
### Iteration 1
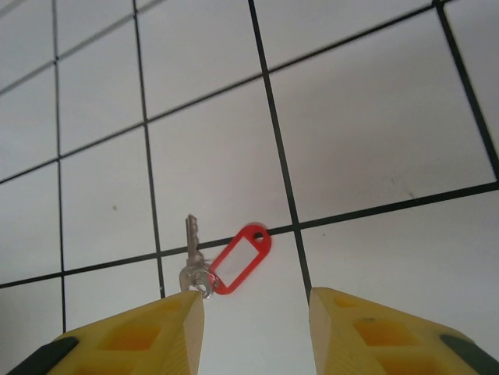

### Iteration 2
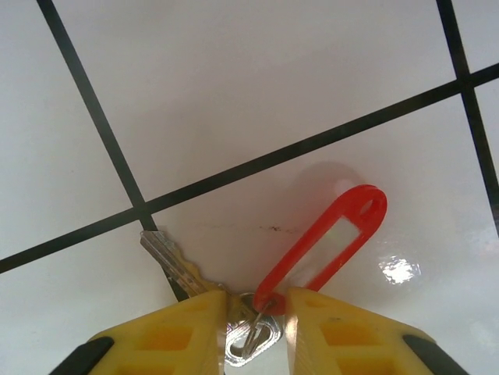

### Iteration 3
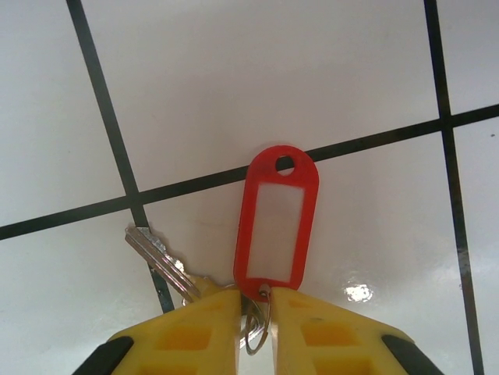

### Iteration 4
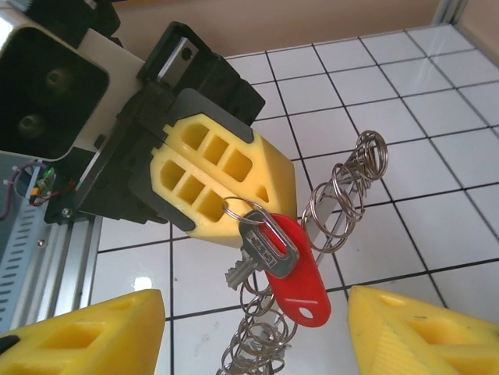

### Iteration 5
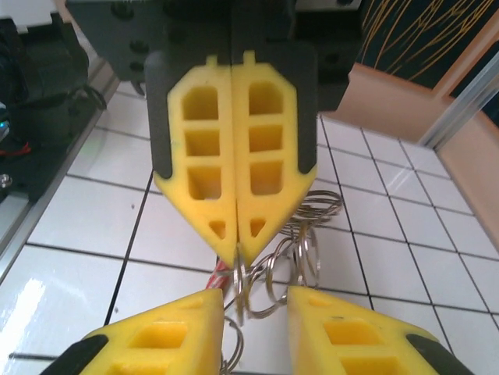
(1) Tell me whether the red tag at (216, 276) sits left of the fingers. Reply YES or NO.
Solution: YES
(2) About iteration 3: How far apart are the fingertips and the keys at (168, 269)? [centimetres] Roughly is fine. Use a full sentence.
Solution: The keys at (168, 269) sit 3 cm from the gripper's fingertips.
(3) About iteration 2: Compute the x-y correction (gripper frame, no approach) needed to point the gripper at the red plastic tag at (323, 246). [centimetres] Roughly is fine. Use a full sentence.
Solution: Aligning the claw with the red plastic tag at (323, 246) in the gripper's own frame takes 2 cm right and 2 cm up.
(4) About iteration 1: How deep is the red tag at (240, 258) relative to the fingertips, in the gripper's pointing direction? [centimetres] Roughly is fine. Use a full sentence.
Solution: The along-axis distance from the fingertips to the red tag at (240, 258) works out to 8 cm.
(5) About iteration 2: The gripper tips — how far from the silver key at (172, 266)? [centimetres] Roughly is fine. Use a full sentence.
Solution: From the fingertips, the distance to the silver key at (172, 266) comes to 3 cm.
